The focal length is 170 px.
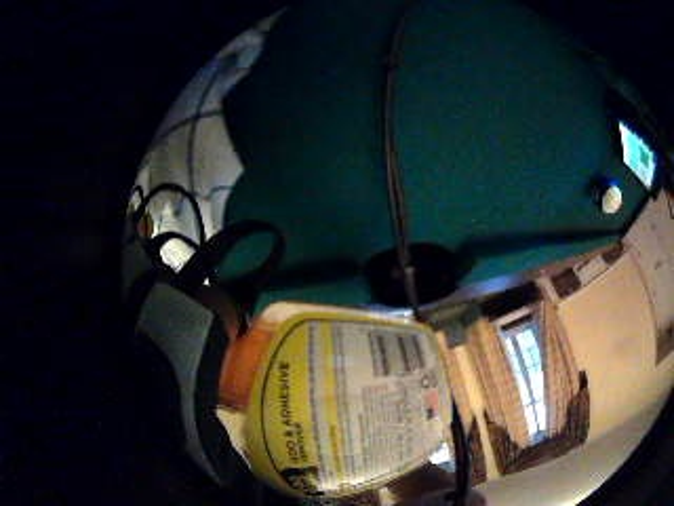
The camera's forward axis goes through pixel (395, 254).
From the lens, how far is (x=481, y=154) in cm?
11.0

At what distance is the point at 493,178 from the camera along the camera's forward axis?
12.6cm

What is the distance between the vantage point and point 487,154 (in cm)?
11.0

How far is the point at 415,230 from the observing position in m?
0.161

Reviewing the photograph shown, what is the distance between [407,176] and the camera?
121 mm

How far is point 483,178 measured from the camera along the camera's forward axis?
12.6 centimetres
